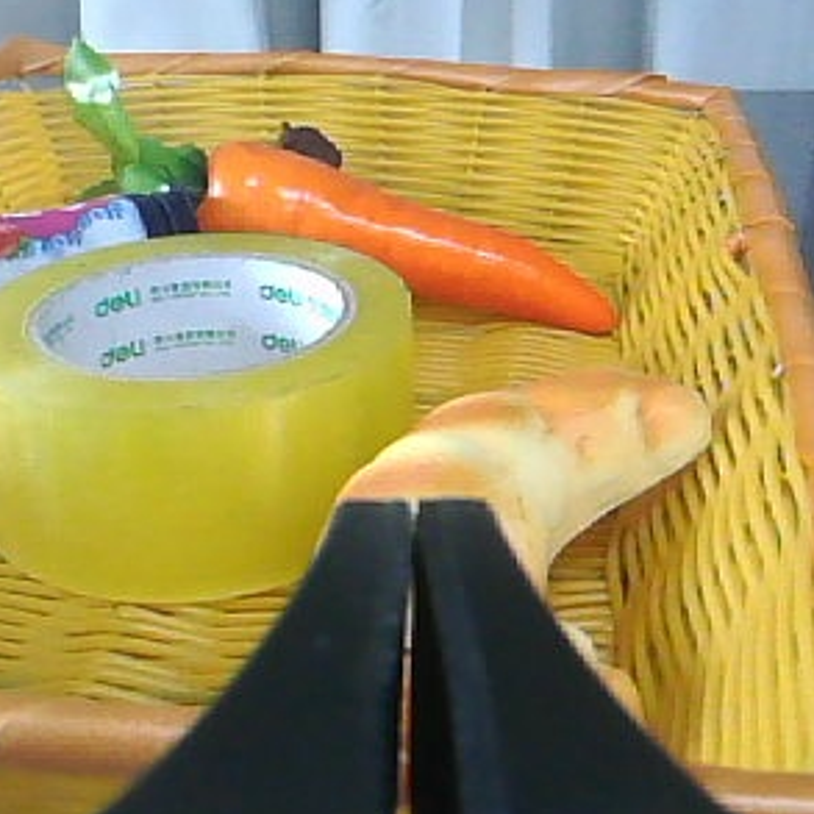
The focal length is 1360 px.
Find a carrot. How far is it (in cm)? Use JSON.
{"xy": [459, 262], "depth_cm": 43.6}
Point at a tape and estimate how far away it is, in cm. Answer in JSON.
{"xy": [181, 395], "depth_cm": 28.8}
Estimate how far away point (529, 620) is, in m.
0.091
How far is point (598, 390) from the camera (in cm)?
29.8
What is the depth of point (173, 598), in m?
0.305
